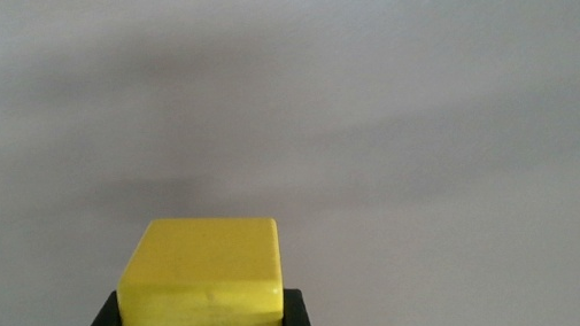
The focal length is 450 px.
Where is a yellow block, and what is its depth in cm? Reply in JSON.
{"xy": [200, 290], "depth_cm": 12.5}
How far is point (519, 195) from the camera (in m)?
0.268
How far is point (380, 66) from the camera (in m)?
0.247
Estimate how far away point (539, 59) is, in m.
0.242
